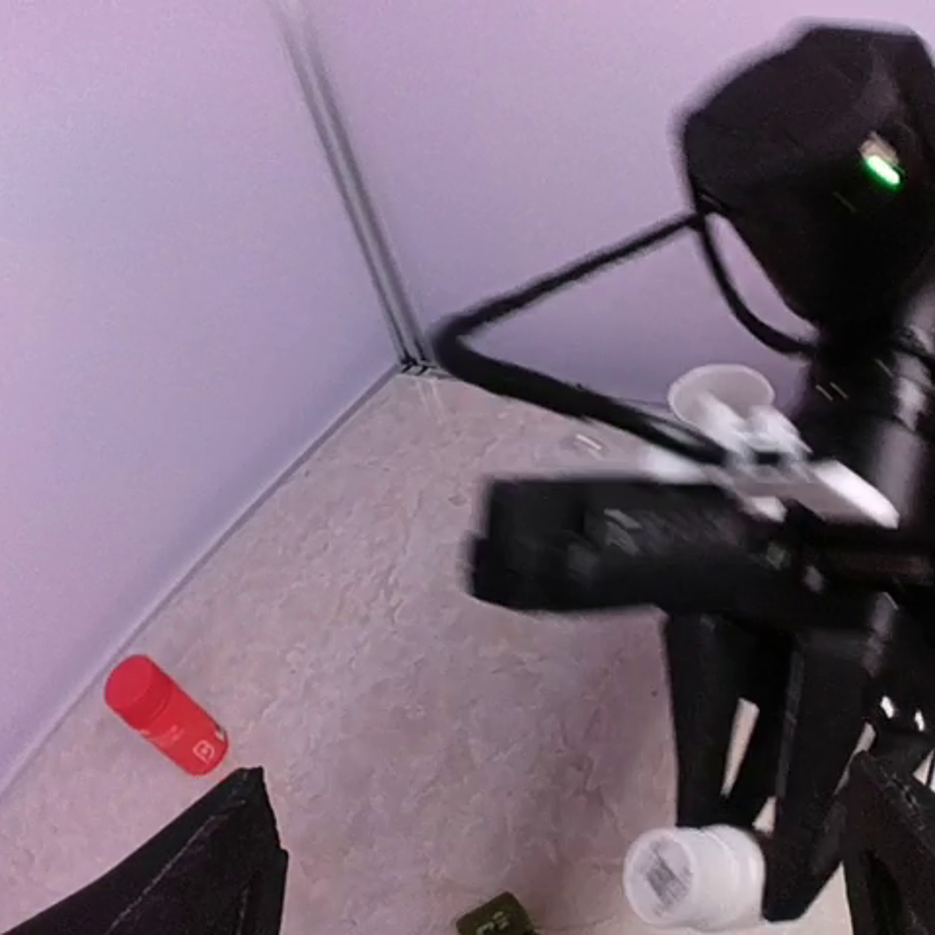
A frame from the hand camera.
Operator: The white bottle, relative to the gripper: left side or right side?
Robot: right
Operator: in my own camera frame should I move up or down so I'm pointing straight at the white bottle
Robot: down
